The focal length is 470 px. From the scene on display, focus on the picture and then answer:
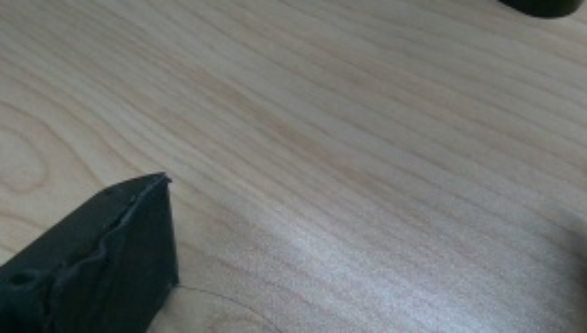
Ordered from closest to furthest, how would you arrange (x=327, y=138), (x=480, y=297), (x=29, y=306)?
1. (x=29, y=306)
2. (x=480, y=297)
3. (x=327, y=138)

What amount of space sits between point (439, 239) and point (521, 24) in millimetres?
68

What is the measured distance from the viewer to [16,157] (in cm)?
11.9

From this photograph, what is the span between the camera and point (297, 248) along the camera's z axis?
101 millimetres

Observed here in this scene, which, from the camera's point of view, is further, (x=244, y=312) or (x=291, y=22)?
(x=291, y=22)

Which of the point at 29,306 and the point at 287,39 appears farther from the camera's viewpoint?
the point at 287,39

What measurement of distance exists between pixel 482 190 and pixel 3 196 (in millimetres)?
109

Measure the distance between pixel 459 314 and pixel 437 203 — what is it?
0.080ft

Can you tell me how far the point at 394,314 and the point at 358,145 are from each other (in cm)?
4.0

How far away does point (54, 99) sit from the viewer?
0.412 ft

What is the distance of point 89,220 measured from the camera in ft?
0.229

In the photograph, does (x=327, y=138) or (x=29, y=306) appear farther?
(x=327, y=138)

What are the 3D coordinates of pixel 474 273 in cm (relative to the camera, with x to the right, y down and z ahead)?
(3.8, 2.2, 9.4)

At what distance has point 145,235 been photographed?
76 mm

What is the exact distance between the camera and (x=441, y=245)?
0.097 meters

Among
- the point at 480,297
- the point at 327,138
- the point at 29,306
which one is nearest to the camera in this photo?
the point at 29,306

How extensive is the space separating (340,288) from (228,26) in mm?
78

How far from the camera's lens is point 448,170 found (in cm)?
10.5

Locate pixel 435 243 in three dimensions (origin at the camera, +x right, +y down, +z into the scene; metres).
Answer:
(0.030, 0.017, 0.098)

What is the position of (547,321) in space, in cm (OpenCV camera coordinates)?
(5.0, 3.1, 8.8)

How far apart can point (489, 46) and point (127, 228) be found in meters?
0.099

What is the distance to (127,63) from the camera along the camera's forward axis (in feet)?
0.424

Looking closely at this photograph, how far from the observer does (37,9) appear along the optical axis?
14.2 cm
